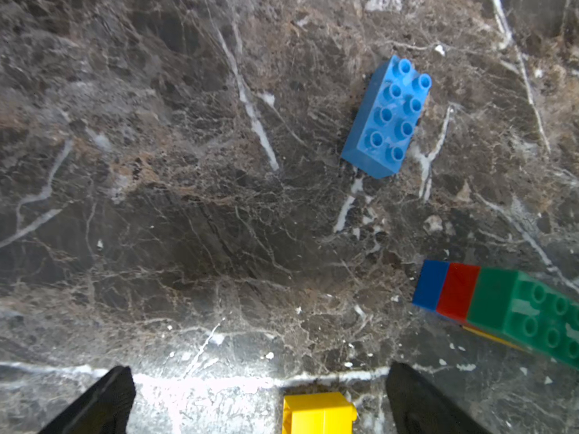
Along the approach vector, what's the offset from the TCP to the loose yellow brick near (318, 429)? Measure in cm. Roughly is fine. 2cm.
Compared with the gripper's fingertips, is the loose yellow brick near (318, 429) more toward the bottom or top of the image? Bottom.
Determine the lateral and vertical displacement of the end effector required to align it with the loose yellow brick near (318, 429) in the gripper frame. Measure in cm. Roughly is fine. Right by 4cm, then down by 8cm.
